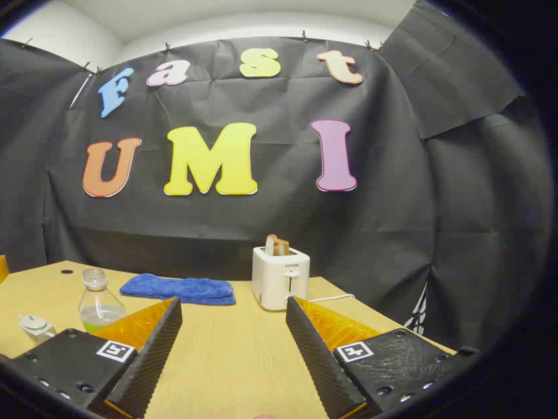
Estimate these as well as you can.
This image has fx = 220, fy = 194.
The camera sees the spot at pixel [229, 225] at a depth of 70.9 cm.
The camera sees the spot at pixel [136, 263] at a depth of 67.0 cm.
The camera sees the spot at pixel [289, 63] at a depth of 83.7 cm.
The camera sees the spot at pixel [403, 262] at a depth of 68.8 cm.
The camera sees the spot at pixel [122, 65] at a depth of 79.9 cm.
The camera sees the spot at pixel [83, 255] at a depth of 64.0 cm.
